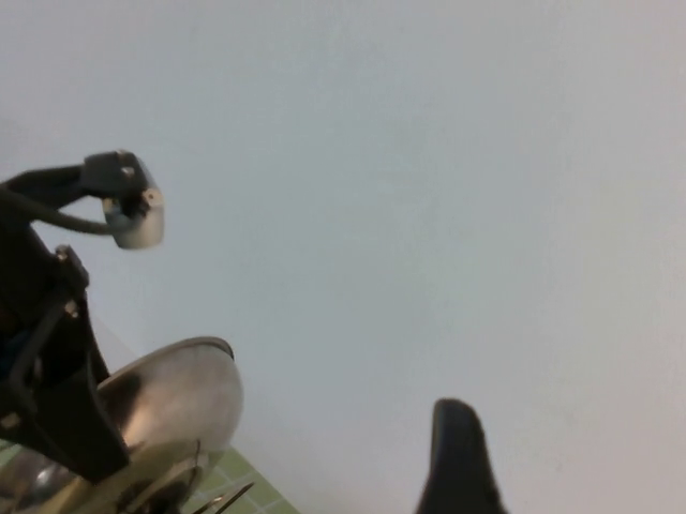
Q1. camera to pixel (450, 350) distance pls
A1. 52.5 centimeters

Q2. Could you estimate how far pixel (46, 359) is from the camera?
A2. 30.0 centimeters

Q3. What's the distance between pixel (537, 351) and pixel (46, 359)?
A3. 33.3 centimeters

Q4. Estimate how far from the lens pixel (175, 258) is.
A4. 71.9 centimeters

Q5. What's the depth of pixel (537, 351) in this frame?
A5. 48.0 centimeters

